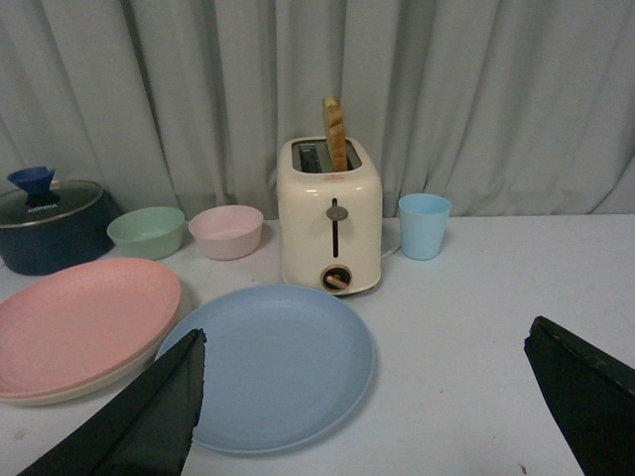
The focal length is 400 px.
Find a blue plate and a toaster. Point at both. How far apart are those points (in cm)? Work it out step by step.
Blue plate: pixel (290, 352), depth ~ 43.8 cm
Toaster: pixel (329, 208), depth ~ 44.3 cm
Difference in the image plane ~ 16.6 cm
Depth difference = 44.3 - 43.8 = 0.5 cm
Total distance = sqrt(difference in the image plane**2 + depth difference**2) = sqrt(16.6**2 + 0.5**2) = 16.6 cm
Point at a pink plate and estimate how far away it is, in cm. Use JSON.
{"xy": [93, 319], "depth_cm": 49.1}
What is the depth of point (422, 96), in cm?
57.7
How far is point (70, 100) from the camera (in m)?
0.60
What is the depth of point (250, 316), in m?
0.49
